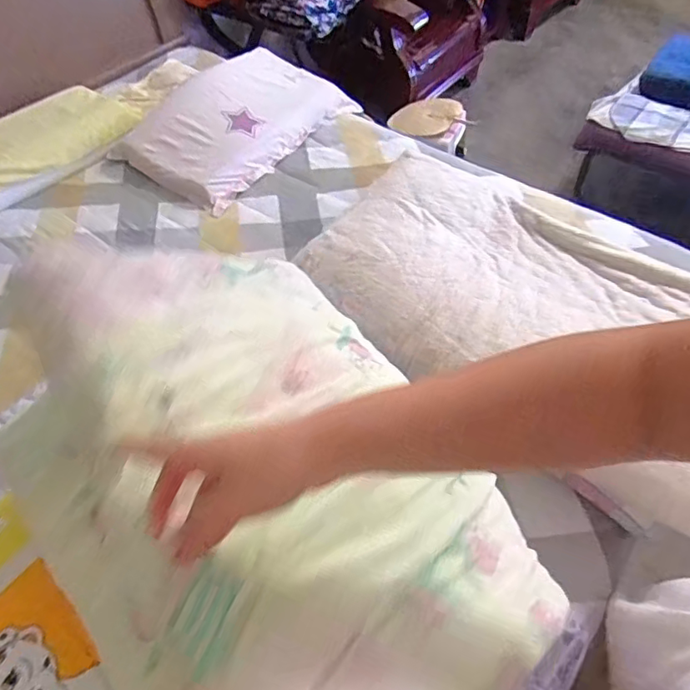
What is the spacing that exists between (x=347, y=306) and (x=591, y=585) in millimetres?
616

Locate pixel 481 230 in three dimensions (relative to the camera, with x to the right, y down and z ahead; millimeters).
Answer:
(286, -239, 1130)

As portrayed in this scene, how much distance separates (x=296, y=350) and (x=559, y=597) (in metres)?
0.35

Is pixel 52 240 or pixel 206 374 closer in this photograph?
pixel 206 374

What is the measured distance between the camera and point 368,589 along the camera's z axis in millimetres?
404

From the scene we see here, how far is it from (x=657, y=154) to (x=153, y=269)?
1.82 meters

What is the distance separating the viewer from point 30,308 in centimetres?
128.6

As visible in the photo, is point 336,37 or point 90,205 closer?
point 90,205

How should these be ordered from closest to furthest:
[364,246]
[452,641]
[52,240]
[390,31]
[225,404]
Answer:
[452,641] → [225,404] → [364,246] → [52,240] → [390,31]

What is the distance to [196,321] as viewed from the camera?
52.2cm

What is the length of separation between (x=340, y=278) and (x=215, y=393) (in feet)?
2.00

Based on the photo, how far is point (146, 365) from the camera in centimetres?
45.9

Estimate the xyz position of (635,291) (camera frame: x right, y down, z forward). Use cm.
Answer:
(54.3, -10.0, 100.9)

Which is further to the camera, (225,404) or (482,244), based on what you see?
(482,244)

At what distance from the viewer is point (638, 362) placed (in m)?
0.34

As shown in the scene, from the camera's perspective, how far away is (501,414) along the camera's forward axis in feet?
1.13

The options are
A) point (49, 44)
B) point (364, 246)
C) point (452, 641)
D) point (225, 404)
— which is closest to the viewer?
point (452, 641)

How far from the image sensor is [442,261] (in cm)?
105.6

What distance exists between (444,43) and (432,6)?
0.30 metres

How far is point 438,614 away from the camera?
41.0cm

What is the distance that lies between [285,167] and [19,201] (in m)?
0.71

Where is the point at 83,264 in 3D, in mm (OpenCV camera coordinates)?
(-648, -199, 1359)

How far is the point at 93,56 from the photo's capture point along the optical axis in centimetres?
195.1
